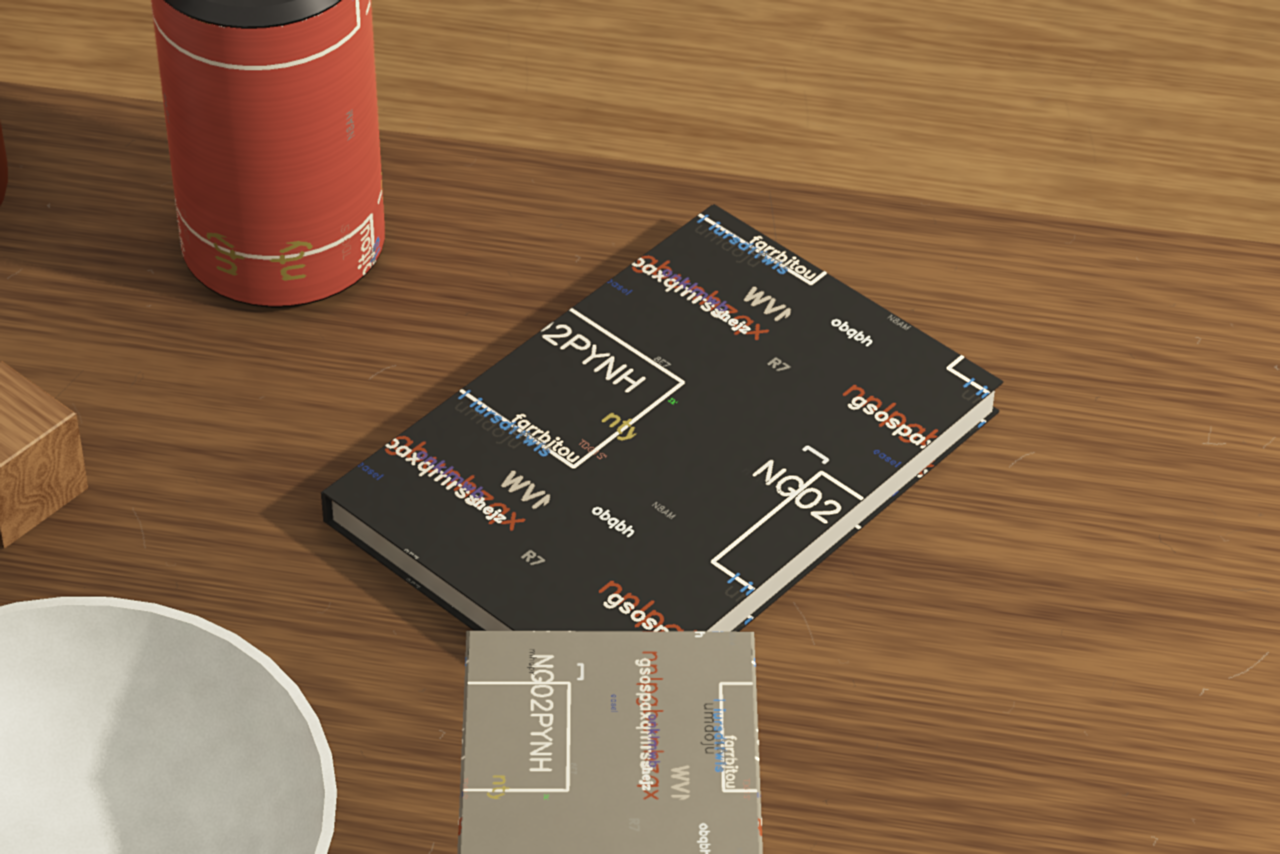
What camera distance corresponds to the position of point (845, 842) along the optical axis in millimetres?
899

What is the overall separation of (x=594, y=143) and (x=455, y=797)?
1530mm

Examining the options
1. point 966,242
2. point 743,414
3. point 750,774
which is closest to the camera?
point 750,774

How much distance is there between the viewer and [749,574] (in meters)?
0.949

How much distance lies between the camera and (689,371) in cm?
100.7

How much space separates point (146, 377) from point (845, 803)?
0.269m

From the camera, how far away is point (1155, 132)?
7.945ft

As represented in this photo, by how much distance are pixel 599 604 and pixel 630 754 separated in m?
0.227

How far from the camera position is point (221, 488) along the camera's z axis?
0.989 meters

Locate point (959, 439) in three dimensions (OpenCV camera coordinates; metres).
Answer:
(0.098, 0.004, 1.005)

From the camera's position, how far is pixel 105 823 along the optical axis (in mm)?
895

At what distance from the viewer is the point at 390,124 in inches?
95.22

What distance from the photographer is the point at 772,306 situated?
102.7 centimetres

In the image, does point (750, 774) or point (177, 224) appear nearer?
point (750, 774)

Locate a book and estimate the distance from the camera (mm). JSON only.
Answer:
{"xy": [665, 446], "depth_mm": 984}

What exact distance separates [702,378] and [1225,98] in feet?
4.996

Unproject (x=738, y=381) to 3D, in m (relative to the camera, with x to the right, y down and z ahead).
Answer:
(0.030, -0.014, 1.004)

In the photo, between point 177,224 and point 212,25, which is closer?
point 212,25
